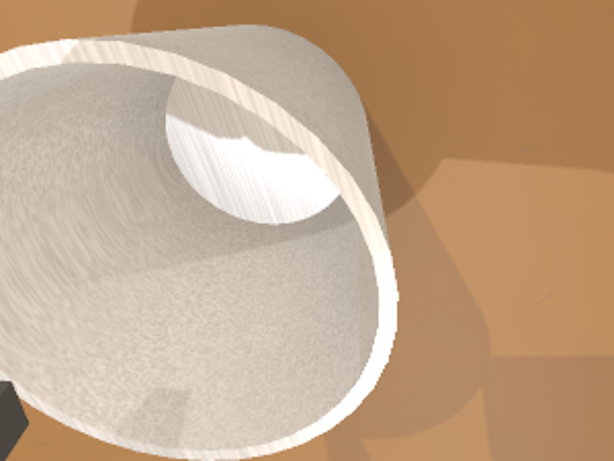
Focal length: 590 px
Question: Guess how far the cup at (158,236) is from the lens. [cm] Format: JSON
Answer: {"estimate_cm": 16.1}

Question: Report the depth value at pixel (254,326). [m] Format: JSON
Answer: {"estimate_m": 0.147}

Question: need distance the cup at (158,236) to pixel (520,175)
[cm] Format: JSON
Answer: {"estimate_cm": 9.9}

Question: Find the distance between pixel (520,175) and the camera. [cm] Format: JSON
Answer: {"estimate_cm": 15.9}

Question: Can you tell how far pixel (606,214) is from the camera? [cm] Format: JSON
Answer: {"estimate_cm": 15.9}

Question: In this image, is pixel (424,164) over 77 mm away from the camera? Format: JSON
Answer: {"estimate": true}

